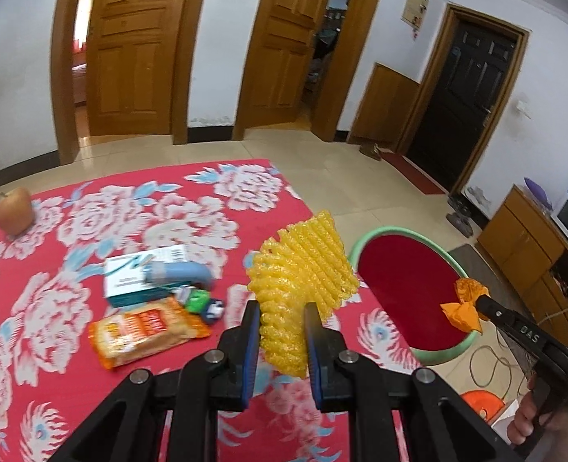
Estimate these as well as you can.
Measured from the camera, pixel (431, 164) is 236.5 cm away.
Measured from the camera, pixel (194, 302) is 20.4 cm away.
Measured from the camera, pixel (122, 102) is 145.6 cm away.
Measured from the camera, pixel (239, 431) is 14.4 cm away.
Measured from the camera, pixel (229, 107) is 163.1 cm away.
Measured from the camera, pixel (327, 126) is 218.9 cm away.
